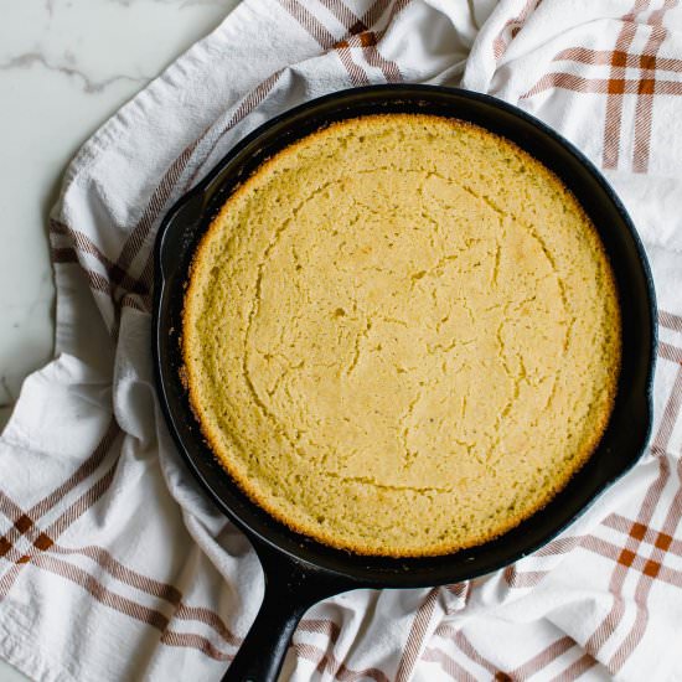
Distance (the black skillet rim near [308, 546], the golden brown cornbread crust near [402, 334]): 4.9 in
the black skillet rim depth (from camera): 27.7 in
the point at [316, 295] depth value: 27.2 in
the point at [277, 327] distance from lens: 27.3 in
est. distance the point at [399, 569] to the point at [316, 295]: 6.0 in
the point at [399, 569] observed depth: 27.6 in
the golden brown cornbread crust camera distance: 27.1 in
